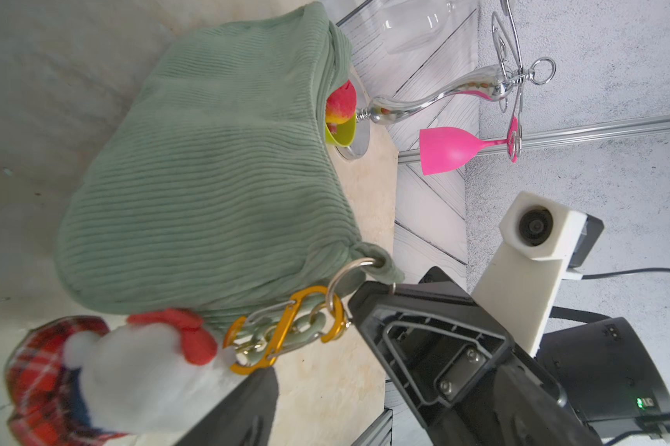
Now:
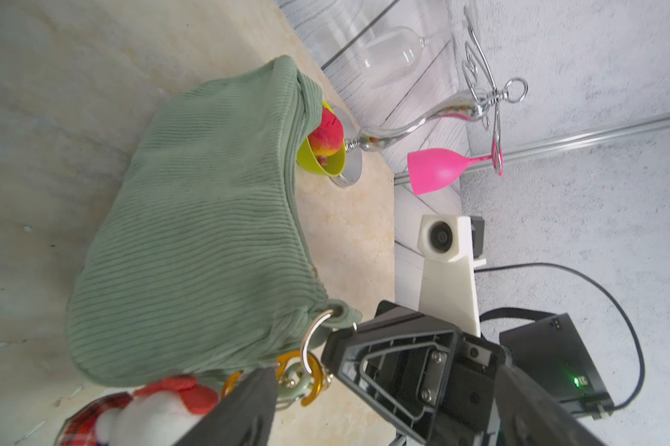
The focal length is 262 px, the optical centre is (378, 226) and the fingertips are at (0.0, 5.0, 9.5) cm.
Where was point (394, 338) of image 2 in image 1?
[432, 316]
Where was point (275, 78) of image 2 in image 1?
[306, 23]
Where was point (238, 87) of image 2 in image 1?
[262, 32]
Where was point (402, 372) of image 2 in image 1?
[427, 350]
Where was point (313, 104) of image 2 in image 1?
[343, 56]
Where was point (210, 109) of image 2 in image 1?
[231, 48]
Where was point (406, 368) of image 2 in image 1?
[433, 349]
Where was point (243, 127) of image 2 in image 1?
[267, 70]
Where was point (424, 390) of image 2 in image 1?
[445, 381]
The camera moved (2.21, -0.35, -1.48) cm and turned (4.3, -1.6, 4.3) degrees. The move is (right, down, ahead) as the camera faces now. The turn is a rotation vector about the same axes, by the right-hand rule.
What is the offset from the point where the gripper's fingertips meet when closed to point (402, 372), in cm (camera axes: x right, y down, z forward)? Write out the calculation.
In image 1: (427, 350)
Lens distortion: small
Without the rotation = (427, 350) rotated by (-4.3, 1.6, -4.3) degrees = (447, 371)
Disparity in x = 447 − 402 = 45 px
Pixels from centre = 447 − 378 = 69 px
Depth = (focal length × move right − pixels from centre × move ahead) / disparity = (262 × 2.21 − 69 × (-1.48)) / 45 = (579.02 − (-102.12)) / 45 = 681.14 / 45 = 15.1 cm
Right of the camera ≈ 1.4 cm
Down from the camera ≈ 7.9 cm
Offset = (right, down, depth) − fingertips = (1.4, 7.9, 15.1) − (0.0, 5.0, 9.5) = (1.4, 2.9, 5.6) cm
Between the fingers? no
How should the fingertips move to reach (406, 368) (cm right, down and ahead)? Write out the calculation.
In image 1: (433, 349)
Lens distortion: small
Without the rotation = (433, 349) rotated by (-4.3, 1.6, -4.3) degrees = (453, 370)
Disparity in x = 453 − 406 = 47 px
Pixels from centre = 453 − 378 = 75 px
Depth = (focal length × move right − pixels from centre × move ahead) / disparity = (262 × 2.21 − 75 × (-1.48)) / 47 = (579.02 − (-111)) / 47 = 690.02 / 47 = 14.7 cm
Right of the camera ≈ 1.6 cm
Down from the camera ≈ 7.4 cm
Offset = (right, down, depth) − fingertips = (1.6, 7.4, 14.7) − (0.0, 5.0, 9.5) = (1.6, 2.4, 5.2) cm
Between the fingers? no
